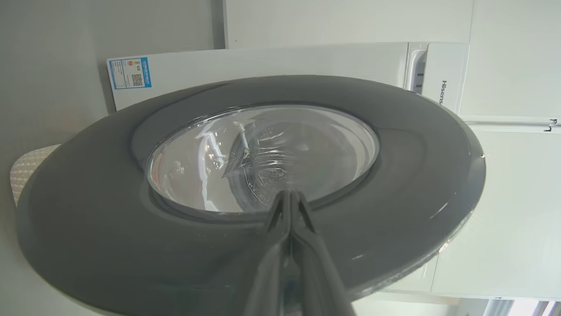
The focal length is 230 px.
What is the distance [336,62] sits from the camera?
0.426 metres

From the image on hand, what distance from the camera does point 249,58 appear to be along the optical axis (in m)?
0.443

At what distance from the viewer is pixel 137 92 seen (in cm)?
49.0

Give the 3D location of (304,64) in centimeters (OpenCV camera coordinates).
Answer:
(4.5, -17.2, 43.2)

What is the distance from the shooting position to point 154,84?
480 millimetres

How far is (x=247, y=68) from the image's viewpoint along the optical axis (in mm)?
448

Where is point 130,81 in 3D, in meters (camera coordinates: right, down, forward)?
(-0.313, -0.160, 0.489)

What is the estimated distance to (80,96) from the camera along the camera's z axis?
0.494m

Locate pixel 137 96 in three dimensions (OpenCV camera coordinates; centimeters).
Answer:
(-30.1, -13.0, 49.2)

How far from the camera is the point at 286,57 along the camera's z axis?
43.4 cm

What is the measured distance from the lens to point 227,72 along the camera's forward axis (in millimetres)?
453

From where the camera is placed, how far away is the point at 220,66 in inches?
17.76
